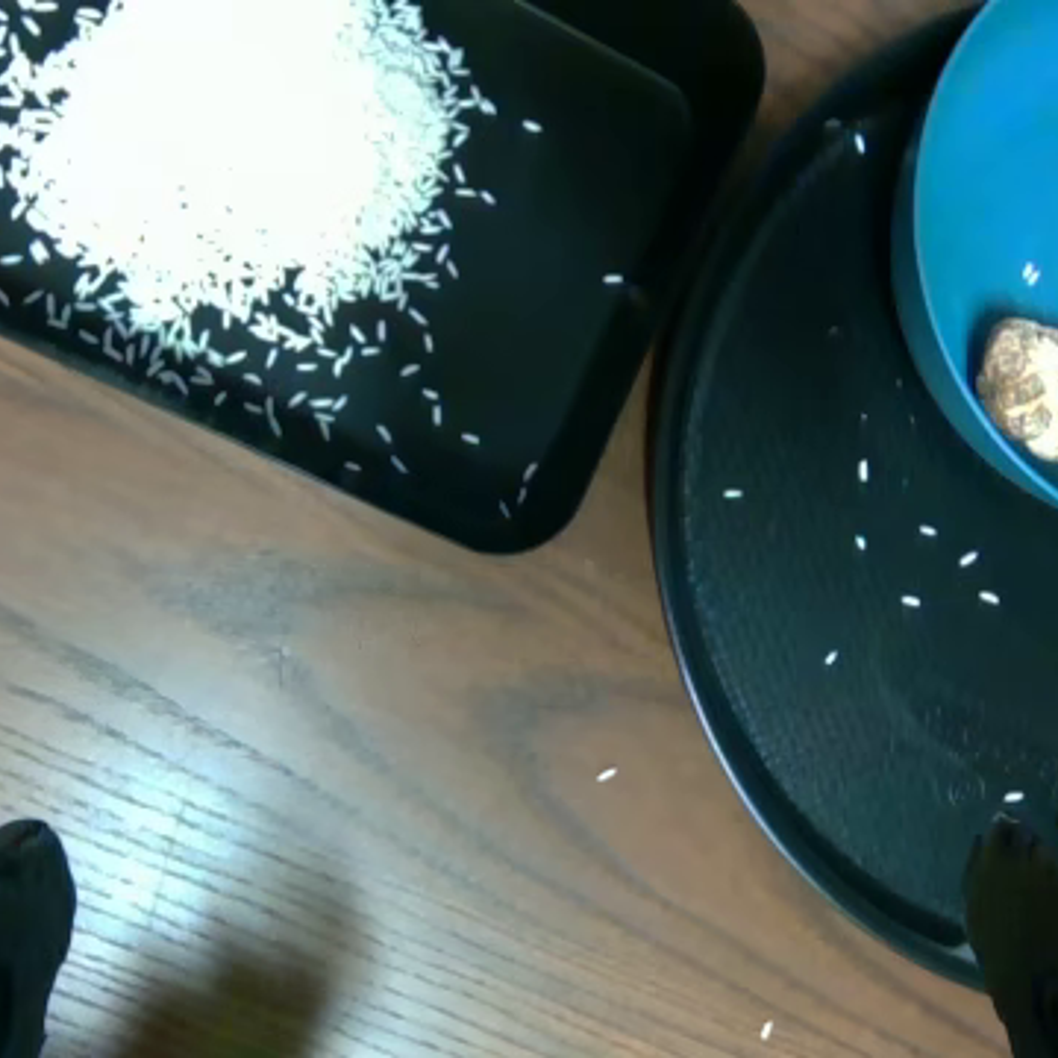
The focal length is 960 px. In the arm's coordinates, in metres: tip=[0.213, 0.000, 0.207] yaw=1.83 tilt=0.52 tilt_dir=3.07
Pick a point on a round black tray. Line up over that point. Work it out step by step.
Round black tray: pixel (897, 715)
Spot straight below the gripper: (396, 653)
Offset right in the image ≈ 0.174 m
Offset up in the image ≈ -0.022 m
Image right, in the arm's axes = (cos(yaw), sin(yaw)) = (cos(1.83), sin(1.83)) = (-0.256, 0.967)
Image up, in the arm's axes = (-sin(yaw), cos(yaw)) = (-0.967, -0.256)
Move = offset right · image right + offset up · image up = 0.174 · (-0.256, 0.967) + (-0.022) · (-0.967, -0.256) = (-0.023, 0.174) m
Target = tip + move = (0.213, 0.000) + (-0.023, 0.174) = (0.190, 0.174) m
Length of the move = √((-0.023)² + 0.174²) = 0.176 m
Already lined up (within 0.02 m)? 0.176 ≥ 0.02, so no
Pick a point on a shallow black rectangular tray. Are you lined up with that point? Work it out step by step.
Shallow black rectangular tray: pixel (627, 72)
Spot straight below the gripper: (396, 653)
Offset right in the image ≈ 0.074 m
Offset up in the image ≈ 0.197 m
Image right, in the arm's axes = (cos(yaw), sin(yaw)) = (cos(1.83), sin(1.83)) = (-0.256, 0.967)
Image up, in the arm's axes = (-sin(yaw), cos(yaw)) = (-0.967, -0.256)
Move = offset right · image right + offset up · image up = 0.074 · (-0.256, 0.967) + 0.197 · (-0.967, -0.256) = (-0.209, 0.021) m
Target = tip + move = (0.213, 0.000) + (-0.209, 0.021) = (0.004, 0.021) m
Length of the move = √((-0.209)² + 0.021²) = 0.210 m
Lined up (within 0.02 m)? 0.210 ≥ 0.02, so no
